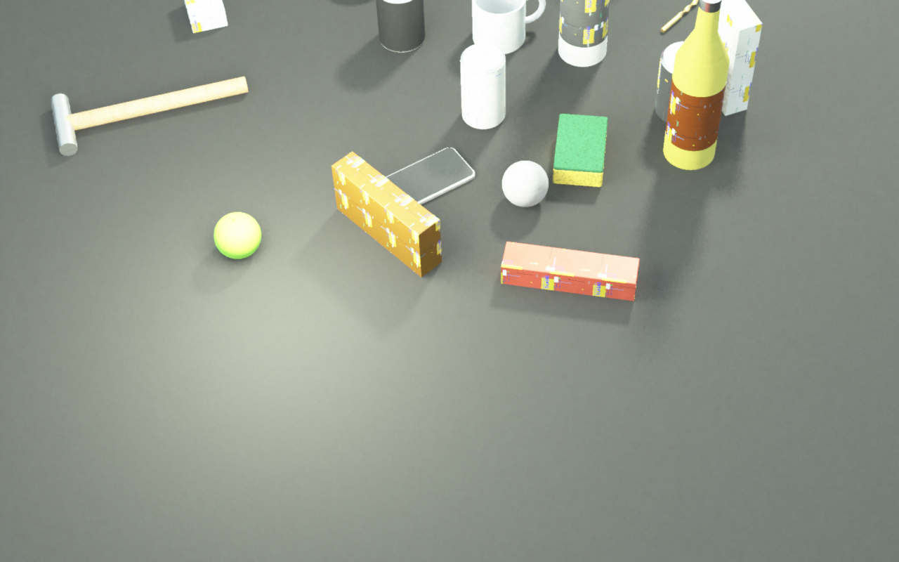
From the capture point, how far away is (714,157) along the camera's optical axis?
2201mm

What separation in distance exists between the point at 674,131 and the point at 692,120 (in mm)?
44

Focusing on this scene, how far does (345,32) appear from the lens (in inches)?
94.25

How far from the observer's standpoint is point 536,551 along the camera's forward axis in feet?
5.925

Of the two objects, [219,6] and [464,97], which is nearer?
[464,97]

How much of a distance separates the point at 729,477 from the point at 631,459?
0.409ft

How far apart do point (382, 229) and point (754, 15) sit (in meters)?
0.620

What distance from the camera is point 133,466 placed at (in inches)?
74.70

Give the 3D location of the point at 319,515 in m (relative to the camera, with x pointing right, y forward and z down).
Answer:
(-0.161, 1.845, 0.293)

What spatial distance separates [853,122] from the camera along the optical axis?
2.238m

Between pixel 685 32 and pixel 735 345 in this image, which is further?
pixel 685 32

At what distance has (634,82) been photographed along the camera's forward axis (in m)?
2.304

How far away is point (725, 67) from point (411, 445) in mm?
681

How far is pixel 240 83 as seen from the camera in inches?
90.29

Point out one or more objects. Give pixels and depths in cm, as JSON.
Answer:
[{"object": "bottle", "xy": [697, 93], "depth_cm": 206.5}, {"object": "box", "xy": [388, 213], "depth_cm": 203.7}]

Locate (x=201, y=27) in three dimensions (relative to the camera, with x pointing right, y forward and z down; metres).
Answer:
(-0.401, 2.399, -0.410)

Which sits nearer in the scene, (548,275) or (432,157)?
(548,275)

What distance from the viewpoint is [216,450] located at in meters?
1.908
